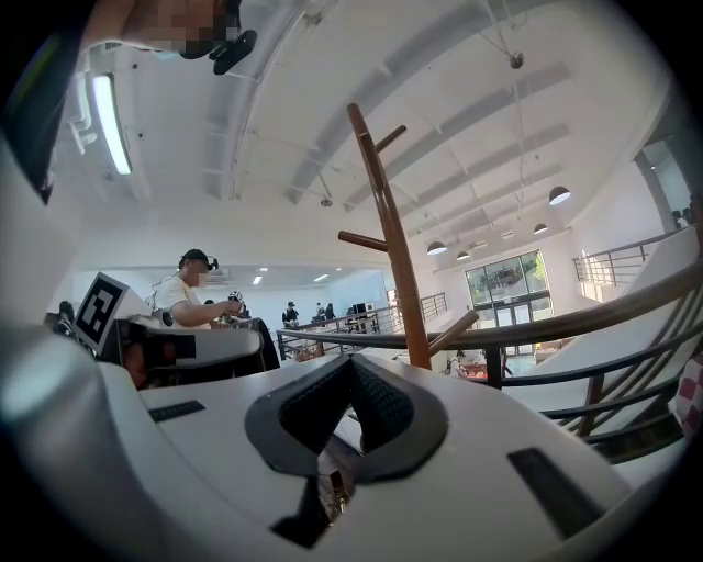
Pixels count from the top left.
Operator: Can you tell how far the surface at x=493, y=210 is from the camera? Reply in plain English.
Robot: The surface at x=493, y=210 sits 437.2cm from the camera.
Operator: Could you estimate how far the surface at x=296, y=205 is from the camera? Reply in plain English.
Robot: Seen from the camera, the surface at x=296, y=205 lies at a depth of 345.0cm.
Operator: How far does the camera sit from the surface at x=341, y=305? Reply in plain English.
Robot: The surface at x=341, y=305 appears at a camera distance of 503.5cm.
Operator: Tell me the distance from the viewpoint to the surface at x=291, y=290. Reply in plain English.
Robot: Along the camera's viewing axis, the surface at x=291, y=290 is 493.6cm out.
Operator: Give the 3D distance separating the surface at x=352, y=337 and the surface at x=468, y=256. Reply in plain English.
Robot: The 3D distance between the surface at x=352, y=337 and the surface at x=468, y=256 comes to 676.0cm.
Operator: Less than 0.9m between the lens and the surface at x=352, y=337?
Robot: no
